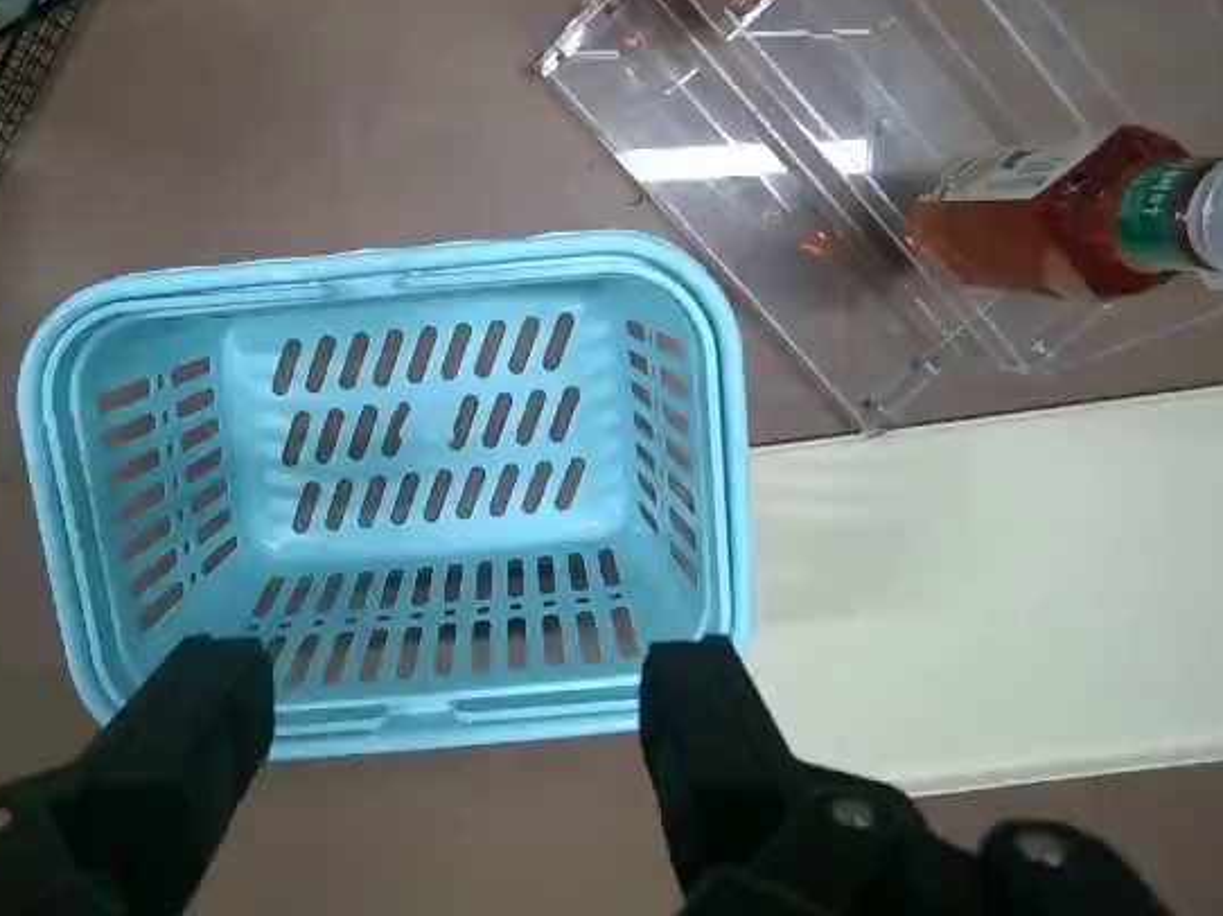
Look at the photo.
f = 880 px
**the basket how wide
Use cm. Roughly is fine. Tell me briefly.**
For the basket, the width is 32 cm.

**How far does the camera sit from the basket, in cm? Roughly is fine. Tell me briefly.**
The basket is at a depth of 38 cm.

